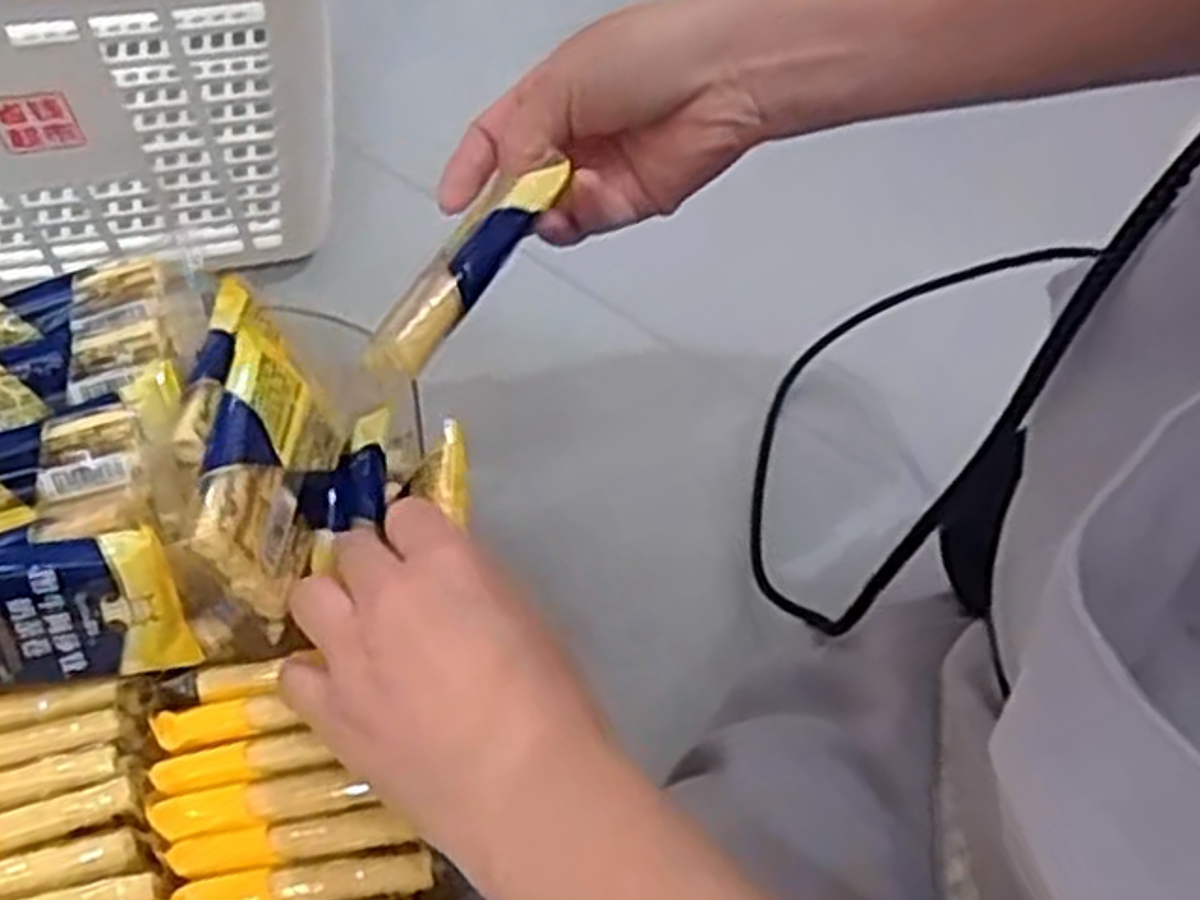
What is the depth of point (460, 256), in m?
0.430
